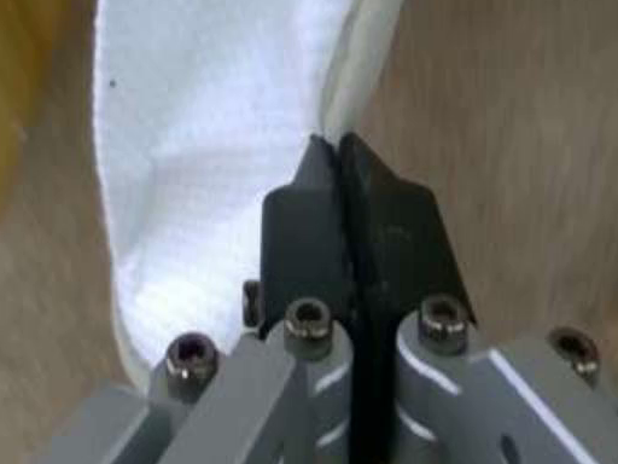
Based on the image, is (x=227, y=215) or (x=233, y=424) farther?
(x=227, y=215)

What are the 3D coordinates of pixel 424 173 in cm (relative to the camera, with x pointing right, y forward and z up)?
(7.4, 37.9, 2.9)

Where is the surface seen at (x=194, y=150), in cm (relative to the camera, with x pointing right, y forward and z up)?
(-3.1, 15.2, 1.6)

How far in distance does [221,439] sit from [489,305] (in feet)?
0.93

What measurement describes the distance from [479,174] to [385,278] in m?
0.29

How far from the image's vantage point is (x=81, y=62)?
47.4 centimetres

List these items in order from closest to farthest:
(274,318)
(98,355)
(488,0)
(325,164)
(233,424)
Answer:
(233,424) → (274,318) → (325,164) → (98,355) → (488,0)

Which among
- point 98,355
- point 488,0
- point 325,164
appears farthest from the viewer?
point 488,0

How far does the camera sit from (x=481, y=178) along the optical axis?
1.223 ft

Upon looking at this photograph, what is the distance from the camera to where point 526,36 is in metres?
0.43

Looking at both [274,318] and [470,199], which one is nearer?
[274,318]

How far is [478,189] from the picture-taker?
37.0 cm

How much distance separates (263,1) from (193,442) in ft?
0.32

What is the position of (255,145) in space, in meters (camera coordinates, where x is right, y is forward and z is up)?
(-0.014, 0.148, 0.017)

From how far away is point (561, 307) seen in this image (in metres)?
0.33

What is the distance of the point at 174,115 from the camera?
15.2cm

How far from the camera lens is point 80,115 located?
17.43 inches

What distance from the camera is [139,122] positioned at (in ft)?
0.50

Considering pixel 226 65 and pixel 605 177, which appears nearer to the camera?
pixel 226 65

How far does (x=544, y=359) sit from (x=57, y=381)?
0.32m

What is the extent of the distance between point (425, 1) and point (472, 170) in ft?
0.45

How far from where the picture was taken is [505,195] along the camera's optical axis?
36.5 cm

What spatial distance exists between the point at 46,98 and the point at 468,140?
12.94 inches
